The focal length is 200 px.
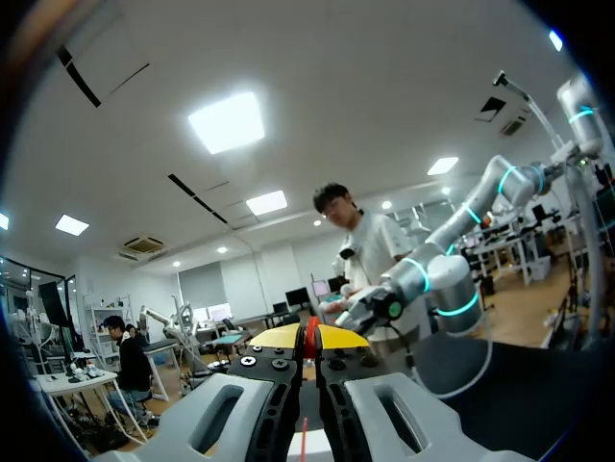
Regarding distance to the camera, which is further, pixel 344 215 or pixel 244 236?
pixel 244 236

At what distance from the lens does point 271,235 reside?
4.606 metres

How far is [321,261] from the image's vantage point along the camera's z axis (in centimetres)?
520.3

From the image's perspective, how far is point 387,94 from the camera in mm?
1649

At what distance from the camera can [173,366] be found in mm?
3068

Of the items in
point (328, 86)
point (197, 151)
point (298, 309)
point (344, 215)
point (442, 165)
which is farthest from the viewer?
point (298, 309)

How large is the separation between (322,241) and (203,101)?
443.4 centimetres

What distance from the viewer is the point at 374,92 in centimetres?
160.5

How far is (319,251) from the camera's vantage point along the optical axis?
525.5 cm

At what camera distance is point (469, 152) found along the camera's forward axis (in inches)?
125.33

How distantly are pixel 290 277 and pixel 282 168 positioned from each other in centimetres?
315.5

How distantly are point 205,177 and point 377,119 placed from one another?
7.051 ft

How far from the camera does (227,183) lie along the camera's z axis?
2392 mm

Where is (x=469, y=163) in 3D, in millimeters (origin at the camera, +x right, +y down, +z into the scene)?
(3981, -1892, 3759)

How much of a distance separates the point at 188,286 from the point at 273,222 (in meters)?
3.409

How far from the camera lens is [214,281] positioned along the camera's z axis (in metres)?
5.054

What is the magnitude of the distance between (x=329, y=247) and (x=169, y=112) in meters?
4.647

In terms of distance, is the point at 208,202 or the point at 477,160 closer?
the point at 208,202

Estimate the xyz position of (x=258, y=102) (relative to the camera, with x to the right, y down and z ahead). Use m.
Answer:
(-0.468, -1.168, 1.433)

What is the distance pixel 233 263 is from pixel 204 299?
1.406 m

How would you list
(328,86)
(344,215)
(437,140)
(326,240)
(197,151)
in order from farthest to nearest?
(326,240) → (437,140) → (197,151) → (328,86) → (344,215)

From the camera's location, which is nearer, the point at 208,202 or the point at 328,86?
the point at 328,86

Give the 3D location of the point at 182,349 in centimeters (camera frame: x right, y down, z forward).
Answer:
(-169.4, 145.8, 195.6)
